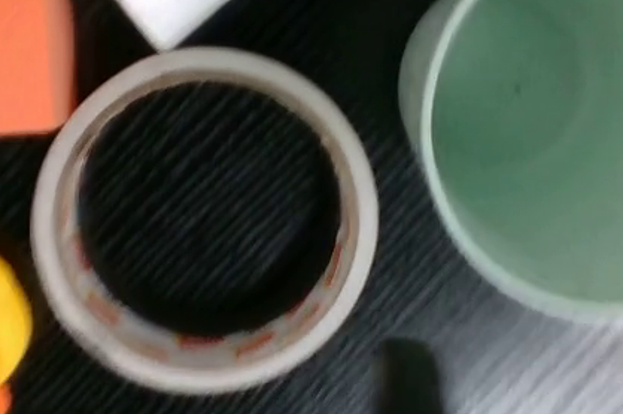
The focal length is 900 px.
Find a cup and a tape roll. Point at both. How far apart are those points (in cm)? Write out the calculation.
Cup: pixel (568, 85), depth ~ 25.7 cm
Tape roll: pixel (167, 361), depth ~ 25.3 cm
Offset in the image plane ~ 13.7 cm
Depth offset = 25.7 - 25.3 = 0.4 cm
Straight-line distance = sqrt(offset in the image plane**2 + depth offset**2) = sqrt(13.7**2 + 0.4**2) = 13.7 cm
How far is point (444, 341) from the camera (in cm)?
27.1
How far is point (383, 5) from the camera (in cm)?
25.9
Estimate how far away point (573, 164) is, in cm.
24.9
